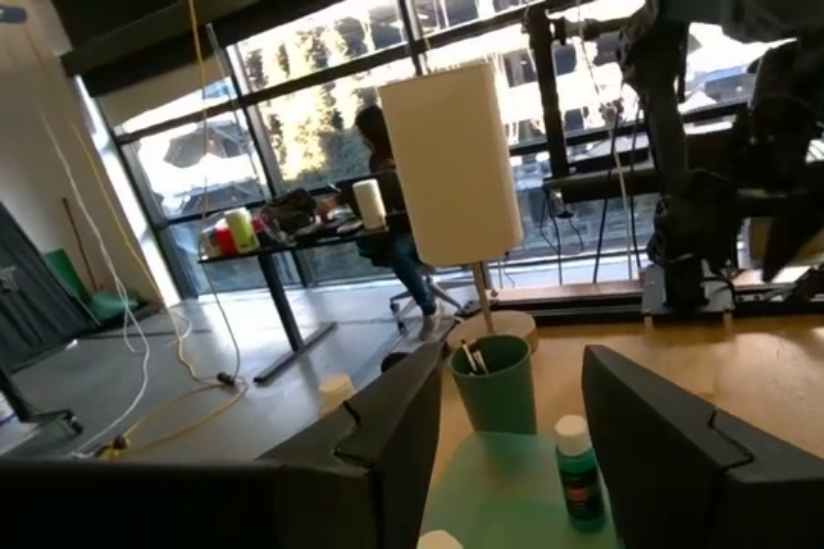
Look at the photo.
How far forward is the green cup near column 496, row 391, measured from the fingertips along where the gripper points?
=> Looking down the gripper's axis, the fingertips are behind the green cup near column 496, row 391 by 12.3 inches.
